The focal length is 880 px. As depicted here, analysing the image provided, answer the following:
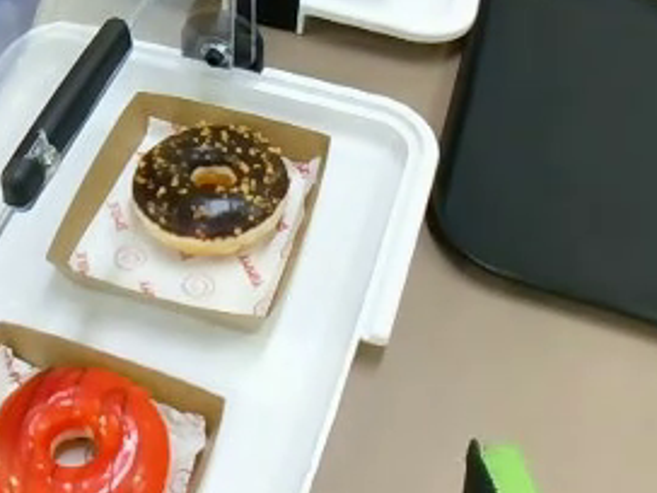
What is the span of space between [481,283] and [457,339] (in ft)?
0.141

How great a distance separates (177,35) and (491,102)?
9.04 inches

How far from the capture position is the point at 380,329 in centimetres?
47.4

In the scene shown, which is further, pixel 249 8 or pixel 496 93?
pixel 496 93

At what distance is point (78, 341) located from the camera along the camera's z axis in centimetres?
43.3

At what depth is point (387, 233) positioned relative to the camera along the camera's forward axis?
52.2 cm

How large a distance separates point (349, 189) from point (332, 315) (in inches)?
3.71

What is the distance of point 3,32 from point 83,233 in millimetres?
162

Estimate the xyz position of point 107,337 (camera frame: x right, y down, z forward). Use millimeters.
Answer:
(-122, 51, 474)

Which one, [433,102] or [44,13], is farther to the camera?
[433,102]

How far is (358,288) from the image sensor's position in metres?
0.511

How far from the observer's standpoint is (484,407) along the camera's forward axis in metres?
0.479

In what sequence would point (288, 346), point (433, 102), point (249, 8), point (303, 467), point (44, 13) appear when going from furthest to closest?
point (433, 102) > point (249, 8) > point (288, 346) > point (303, 467) > point (44, 13)

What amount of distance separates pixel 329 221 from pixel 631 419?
218mm

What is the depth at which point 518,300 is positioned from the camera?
0.523 m

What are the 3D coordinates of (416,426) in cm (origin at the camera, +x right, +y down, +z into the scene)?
(4.9, 9.6, 46.7)

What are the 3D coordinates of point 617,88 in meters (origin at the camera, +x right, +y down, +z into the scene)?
(0.228, -0.119, 0.653)

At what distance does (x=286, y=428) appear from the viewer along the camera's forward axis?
1.486 ft

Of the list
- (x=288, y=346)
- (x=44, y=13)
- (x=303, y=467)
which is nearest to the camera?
(x=44, y=13)

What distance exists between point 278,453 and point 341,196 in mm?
176

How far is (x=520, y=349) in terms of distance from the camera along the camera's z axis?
50.4 centimetres

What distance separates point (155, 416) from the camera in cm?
41.5

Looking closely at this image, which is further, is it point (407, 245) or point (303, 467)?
point (407, 245)
